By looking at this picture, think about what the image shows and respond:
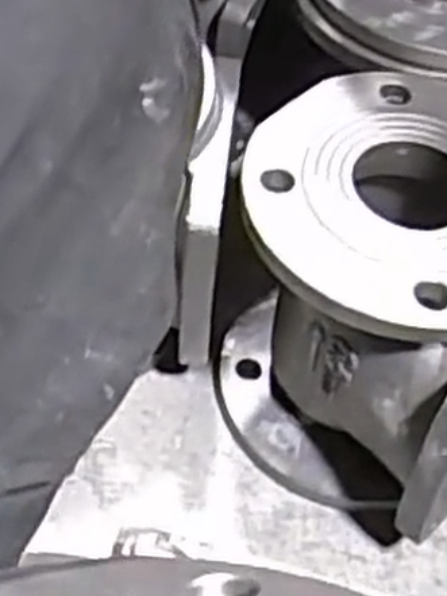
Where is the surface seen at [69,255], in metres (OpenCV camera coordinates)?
(-0.038, -0.011, 0.266)

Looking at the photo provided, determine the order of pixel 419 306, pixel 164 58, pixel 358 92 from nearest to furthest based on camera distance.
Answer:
pixel 164 58
pixel 419 306
pixel 358 92

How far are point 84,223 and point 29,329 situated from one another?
0.100ft

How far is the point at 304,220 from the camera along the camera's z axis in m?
0.544

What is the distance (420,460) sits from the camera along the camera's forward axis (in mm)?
541

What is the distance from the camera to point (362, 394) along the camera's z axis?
0.582m

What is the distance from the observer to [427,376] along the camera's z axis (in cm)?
54.1

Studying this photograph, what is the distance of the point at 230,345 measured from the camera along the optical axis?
714mm

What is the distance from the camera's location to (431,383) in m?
0.538

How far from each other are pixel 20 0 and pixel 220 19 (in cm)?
45.6

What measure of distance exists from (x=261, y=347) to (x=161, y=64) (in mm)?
460

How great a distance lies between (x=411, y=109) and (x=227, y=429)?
0.231 m

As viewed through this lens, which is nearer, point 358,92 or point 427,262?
point 427,262

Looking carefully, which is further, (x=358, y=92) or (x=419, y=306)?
(x=358, y=92)

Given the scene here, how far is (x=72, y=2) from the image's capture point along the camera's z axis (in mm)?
248

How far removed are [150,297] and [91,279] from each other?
1.6 centimetres

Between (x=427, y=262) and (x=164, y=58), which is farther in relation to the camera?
(x=427, y=262)

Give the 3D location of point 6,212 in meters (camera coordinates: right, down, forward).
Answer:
(-0.052, -0.021, 0.257)

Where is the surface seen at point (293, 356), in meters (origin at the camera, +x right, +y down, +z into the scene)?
(0.042, 0.034, 0.642)

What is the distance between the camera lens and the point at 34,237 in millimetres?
263

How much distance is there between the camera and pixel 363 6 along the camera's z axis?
618 mm

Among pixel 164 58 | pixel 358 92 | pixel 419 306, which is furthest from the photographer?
pixel 358 92

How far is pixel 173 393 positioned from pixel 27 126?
1.547 ft
